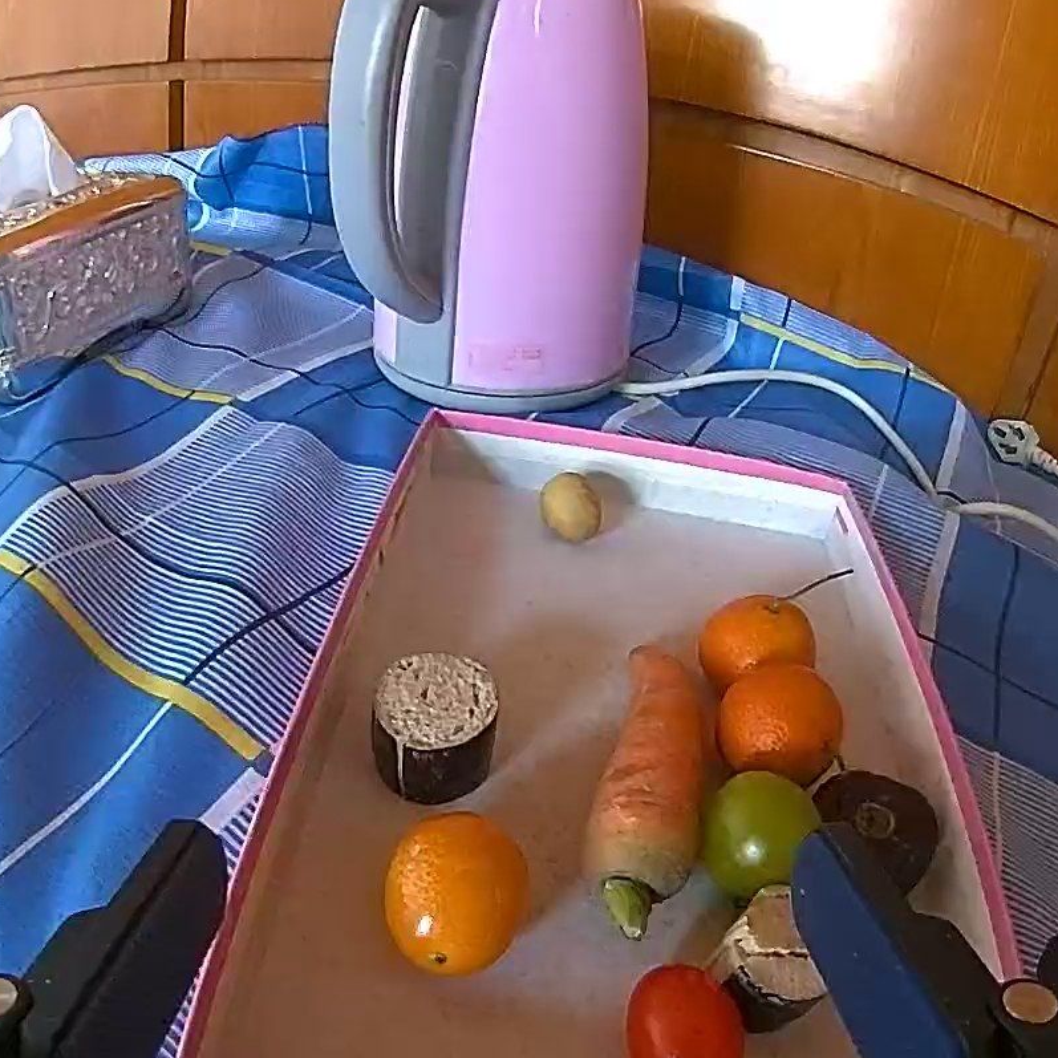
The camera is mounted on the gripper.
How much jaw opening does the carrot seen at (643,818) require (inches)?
1.0 in.
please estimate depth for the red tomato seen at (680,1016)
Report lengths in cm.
15.4 cm.
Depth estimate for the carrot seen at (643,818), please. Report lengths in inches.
7.5 in.
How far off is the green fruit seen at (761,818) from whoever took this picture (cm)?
18.7 cm.
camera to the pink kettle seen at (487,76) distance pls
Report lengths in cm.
29.7 cm.
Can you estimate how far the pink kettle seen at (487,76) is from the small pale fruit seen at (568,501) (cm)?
19.0 cm.
